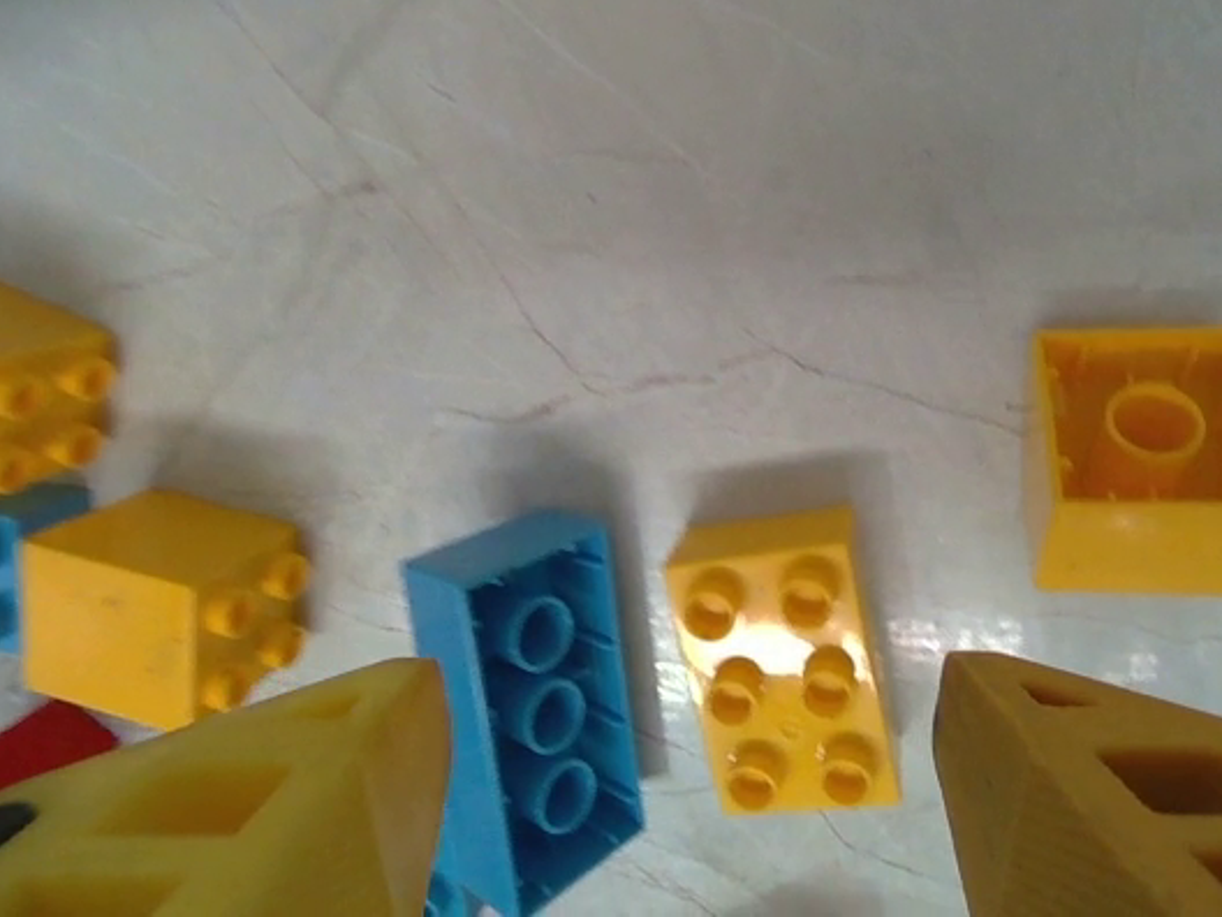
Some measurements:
If the arms must not cross, with one working from the image's left and the other from its right, which object goes to the right arm, the yellow brick near x=28, y=367 or the small yellow-orange studded plastic brick near x=774, y=628?
Answer:
the small yellow-orange studded plastic brick
If the small yellow-orange studded plastic brick near x=774, y=628 were mistakenly moved to exactly where the yellow brick near x=28, y=367 is, would it shift to the right or left?
Answer:
left
